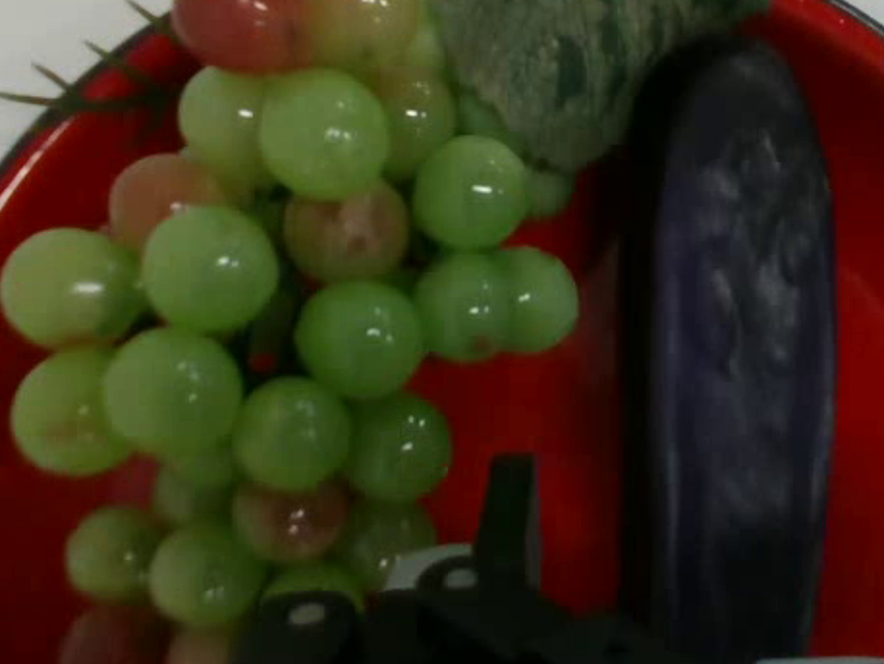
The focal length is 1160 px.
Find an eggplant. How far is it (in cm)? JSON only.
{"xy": [728, 358], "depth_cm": 21.5}
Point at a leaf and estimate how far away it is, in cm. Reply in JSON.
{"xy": [560, 0], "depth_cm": 21.6}
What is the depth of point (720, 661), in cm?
20.6
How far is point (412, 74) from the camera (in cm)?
20.4
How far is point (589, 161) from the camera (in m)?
0.232
